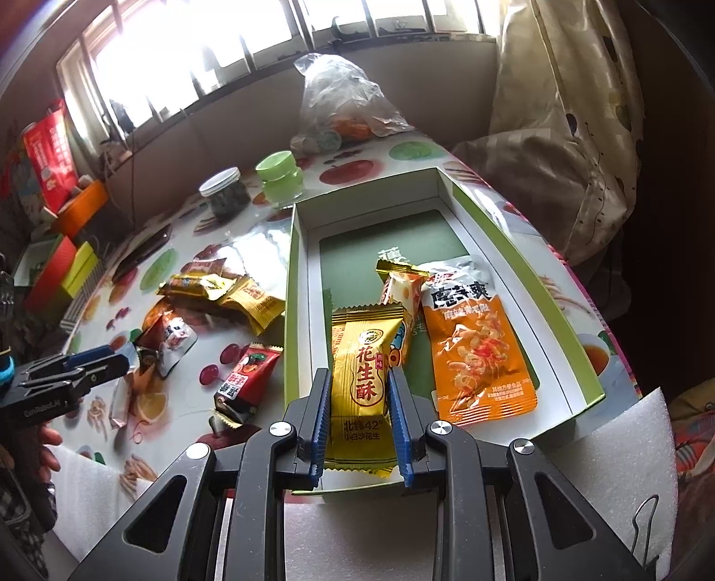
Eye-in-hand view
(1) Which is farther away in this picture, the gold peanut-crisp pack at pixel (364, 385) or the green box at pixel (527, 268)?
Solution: the green box
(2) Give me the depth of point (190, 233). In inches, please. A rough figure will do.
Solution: ~15 inches
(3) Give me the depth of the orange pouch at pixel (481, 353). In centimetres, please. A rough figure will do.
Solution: ~14 centimetres
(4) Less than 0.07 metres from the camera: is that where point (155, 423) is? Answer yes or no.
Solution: no
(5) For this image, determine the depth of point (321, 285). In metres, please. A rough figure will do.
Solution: ~0.22 metres
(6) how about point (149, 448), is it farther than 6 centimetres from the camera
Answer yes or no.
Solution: yes
